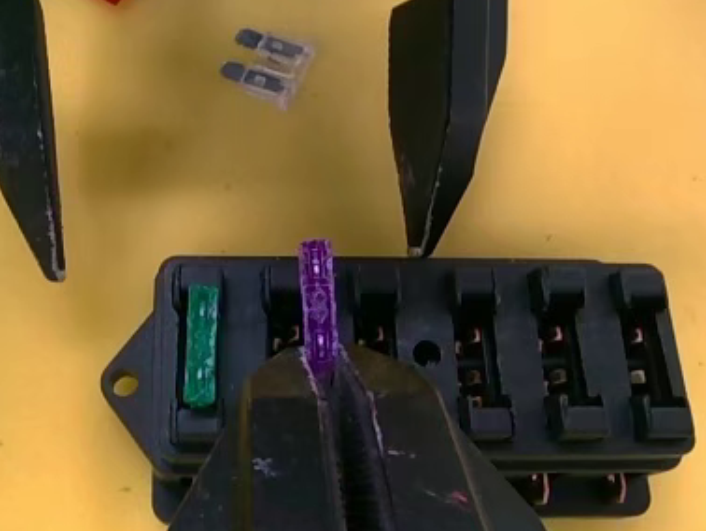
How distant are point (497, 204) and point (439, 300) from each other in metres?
0.050

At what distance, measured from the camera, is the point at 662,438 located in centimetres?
12.9

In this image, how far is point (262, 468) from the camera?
6.6 centimetres

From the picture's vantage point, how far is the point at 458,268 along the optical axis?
136 mm

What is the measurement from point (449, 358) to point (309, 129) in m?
0.072

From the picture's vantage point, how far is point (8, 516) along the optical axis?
12.9 cm

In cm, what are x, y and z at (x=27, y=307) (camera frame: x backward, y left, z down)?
(-14.4, 6.7, 0.8)

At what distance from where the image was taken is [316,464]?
2.63 inches

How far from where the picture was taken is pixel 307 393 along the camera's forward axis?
0.078 meters

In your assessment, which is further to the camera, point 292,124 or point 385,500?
point 292,124

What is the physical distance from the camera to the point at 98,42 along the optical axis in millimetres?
174

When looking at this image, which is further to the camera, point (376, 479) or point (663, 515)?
point (663, 515)

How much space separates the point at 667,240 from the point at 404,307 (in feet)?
0.263

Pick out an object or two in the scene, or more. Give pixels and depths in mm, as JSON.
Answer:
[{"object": "purple fuse", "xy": [314, 292], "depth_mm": 116}]

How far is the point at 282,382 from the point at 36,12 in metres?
0.082

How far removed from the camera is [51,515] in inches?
5.14

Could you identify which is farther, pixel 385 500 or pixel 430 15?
pixel 430 15

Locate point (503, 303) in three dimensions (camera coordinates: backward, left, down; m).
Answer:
(-0.137, -0.027, 0.007)
